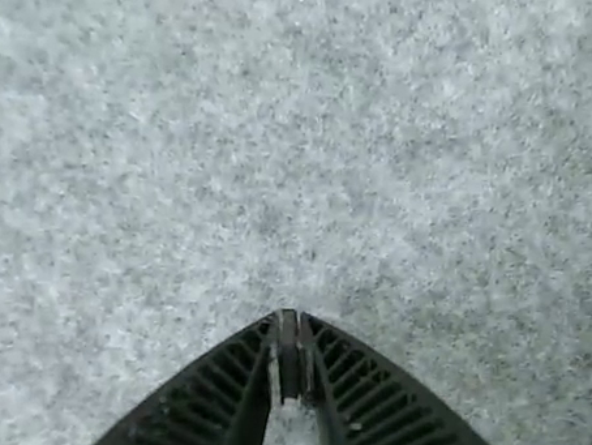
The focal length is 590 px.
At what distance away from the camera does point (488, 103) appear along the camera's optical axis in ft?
0.463

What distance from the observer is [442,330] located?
0.142 m

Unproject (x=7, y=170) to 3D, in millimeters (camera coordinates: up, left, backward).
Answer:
(12, 66, -140)

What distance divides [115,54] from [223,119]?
2.8cm

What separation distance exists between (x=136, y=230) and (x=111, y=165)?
0.016 metres

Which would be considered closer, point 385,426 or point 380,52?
point 385,426

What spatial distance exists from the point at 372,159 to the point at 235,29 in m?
0.044

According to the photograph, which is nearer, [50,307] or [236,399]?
[236,399]

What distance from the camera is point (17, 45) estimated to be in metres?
0.139

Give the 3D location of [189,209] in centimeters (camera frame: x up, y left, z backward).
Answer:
(0.3, 2.5, -14.1)

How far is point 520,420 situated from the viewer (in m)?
0.142

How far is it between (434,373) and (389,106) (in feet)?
0.215

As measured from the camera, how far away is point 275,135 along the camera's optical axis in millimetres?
141

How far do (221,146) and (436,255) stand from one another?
0.058 metres

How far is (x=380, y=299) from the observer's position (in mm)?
142

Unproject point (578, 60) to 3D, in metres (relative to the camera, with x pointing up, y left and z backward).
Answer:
(0.039, -0.068, -0.142)

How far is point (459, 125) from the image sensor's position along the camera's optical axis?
0.141 m

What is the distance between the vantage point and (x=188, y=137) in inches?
5.54

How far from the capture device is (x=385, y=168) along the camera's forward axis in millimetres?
141

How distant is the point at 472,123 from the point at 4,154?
0.359 feet
